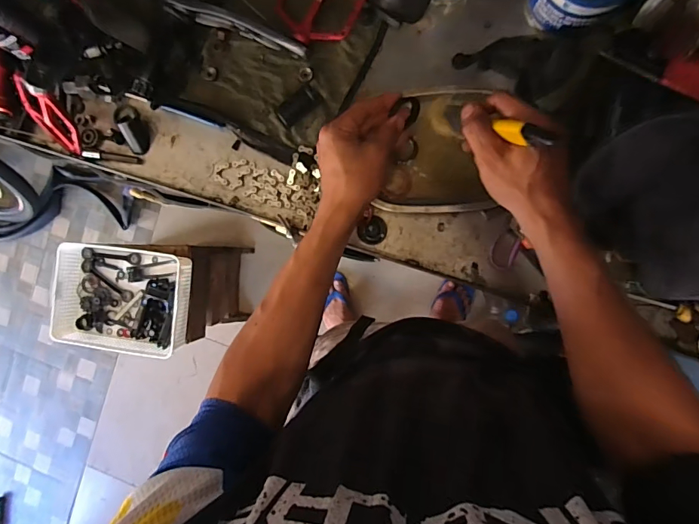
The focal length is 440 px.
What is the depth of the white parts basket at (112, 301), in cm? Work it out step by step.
Edges: (51, 300), (190, 300)
Real span ≈ 35.1 cm
Span in pixels = 190 - 51 = 139 px
Distance from the camera = focal length * real span / span in pixels = 440 * 35.1 / 139 = 111.1 cm
